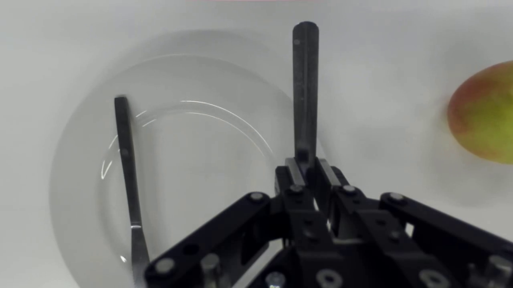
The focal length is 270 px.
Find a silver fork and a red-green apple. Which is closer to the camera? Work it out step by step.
Silver fork: at (139, 249), depth ≈ 24.2 cm
Red-green apple: at (479, 111), depth ≈ 17.0 cm
Compare the depths: 17.0 < 24.2
Closer to the camera: red-green apple
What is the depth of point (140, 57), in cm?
26.1
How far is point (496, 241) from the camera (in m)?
0.092
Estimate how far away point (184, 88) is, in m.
0.238
